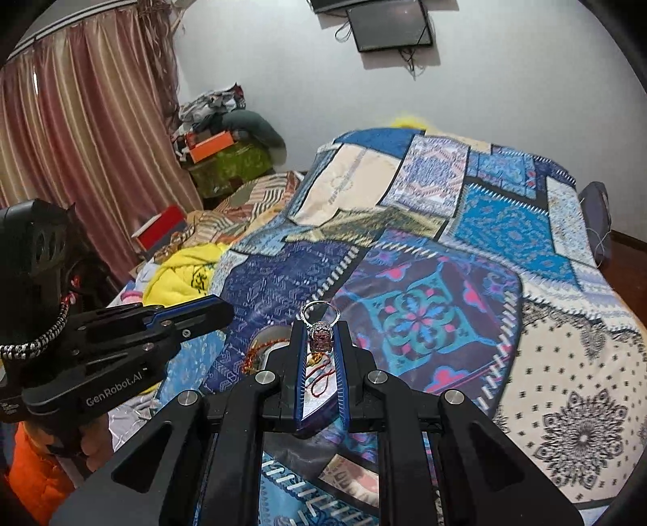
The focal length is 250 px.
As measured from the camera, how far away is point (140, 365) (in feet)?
0.286

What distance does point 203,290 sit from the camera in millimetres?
489

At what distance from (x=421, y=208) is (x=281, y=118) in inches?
55.62

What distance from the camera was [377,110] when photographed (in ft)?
3.824

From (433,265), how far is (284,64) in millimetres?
1591

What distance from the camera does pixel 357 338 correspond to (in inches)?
9.16

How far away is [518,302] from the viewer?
0.195 m

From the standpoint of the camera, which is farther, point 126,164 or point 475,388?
point 126,164

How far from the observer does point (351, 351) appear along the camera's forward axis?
0.305 ft

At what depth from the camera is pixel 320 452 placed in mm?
158

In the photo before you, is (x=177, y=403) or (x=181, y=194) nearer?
(x=177, y=403)

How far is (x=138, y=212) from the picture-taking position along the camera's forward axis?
1438 millimetres

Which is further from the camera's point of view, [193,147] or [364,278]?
[193,147]

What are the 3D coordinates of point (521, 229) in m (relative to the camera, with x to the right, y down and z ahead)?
(0.411, -0.076, 0.368)

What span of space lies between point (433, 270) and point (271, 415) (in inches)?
9.34

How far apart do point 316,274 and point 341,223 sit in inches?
7.66

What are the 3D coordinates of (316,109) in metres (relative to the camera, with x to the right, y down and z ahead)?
(0.006, -0.981, 1.323)

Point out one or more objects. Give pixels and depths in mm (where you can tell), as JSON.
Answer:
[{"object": "curtain", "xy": [81, 154]}, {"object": "dark red stone", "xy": [320, 339], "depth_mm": 121}]
